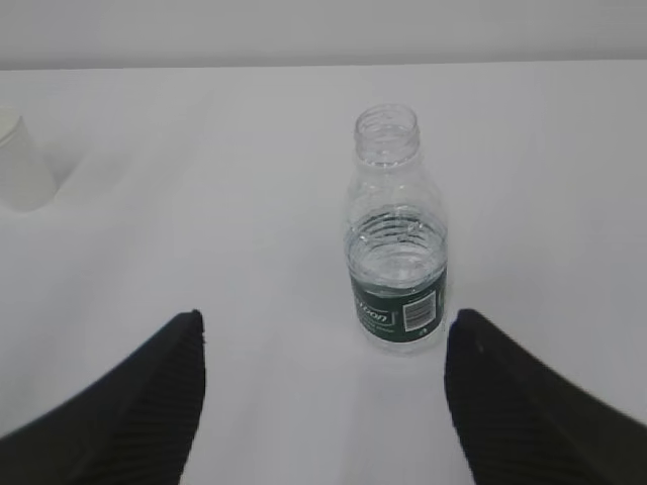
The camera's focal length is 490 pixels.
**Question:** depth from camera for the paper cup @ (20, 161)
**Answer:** roughly 451 mm

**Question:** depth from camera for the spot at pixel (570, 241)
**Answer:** roughly 370 mm

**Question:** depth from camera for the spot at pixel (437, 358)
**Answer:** roughly 326 mm

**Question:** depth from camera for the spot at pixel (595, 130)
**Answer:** roughly 443 mm

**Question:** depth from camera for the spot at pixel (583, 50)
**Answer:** roughly 524 mm

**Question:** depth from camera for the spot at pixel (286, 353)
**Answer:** roughly 345 mm

